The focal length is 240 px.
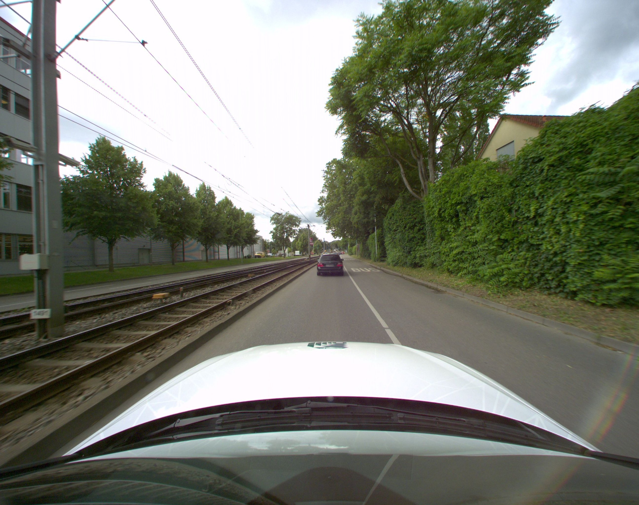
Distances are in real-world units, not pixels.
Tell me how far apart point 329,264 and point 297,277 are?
2156 millimetres

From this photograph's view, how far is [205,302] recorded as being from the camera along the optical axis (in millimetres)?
7763

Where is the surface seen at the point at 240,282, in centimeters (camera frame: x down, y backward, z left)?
(156, -1195, 419)

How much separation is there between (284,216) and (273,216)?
13.0ft

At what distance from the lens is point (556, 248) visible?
5545 millimetres

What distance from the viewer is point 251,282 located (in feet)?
42.5

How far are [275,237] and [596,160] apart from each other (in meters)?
71.9

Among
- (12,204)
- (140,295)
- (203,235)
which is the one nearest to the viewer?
(140,295)

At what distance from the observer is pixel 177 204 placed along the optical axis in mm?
31501

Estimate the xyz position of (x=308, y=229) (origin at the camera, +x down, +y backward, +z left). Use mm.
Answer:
(-4524, -51865, 3448)

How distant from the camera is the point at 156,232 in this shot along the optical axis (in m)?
31.5

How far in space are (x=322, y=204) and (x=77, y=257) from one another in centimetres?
3475

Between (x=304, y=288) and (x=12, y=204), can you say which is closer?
(x=304, y=288)

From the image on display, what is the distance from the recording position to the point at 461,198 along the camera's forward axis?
8.93 metres

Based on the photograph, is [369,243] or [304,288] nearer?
[304,288]

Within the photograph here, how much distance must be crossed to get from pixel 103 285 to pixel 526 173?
981 inches

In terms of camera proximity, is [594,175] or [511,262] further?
[511,262]

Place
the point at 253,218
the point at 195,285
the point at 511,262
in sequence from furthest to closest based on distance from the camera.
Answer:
the point at 253,218 > the point at 195,285 > the point at 511,262

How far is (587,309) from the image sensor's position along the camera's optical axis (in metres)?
4.83

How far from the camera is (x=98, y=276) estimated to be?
21225 mm

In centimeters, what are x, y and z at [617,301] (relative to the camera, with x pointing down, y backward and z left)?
(99, -474, -582)

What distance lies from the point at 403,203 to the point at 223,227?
110ft

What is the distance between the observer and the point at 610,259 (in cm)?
453
